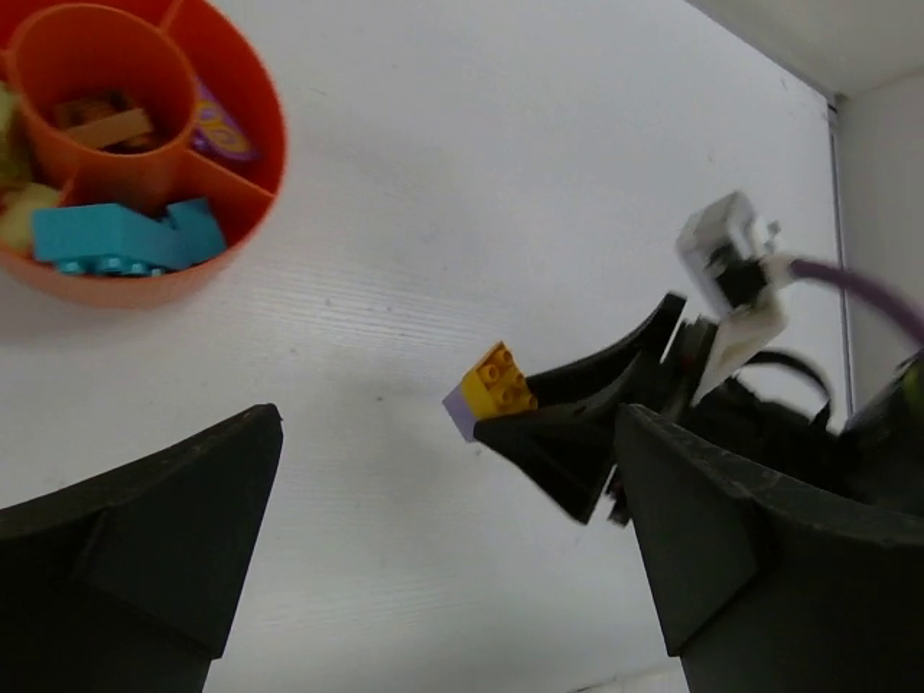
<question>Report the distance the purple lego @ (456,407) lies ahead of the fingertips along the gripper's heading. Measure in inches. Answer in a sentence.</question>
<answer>Ignoring sideways offset, the purple lego @ (456,407) is ahead of the fingertips along the tool axis by 4.0in.</answer>
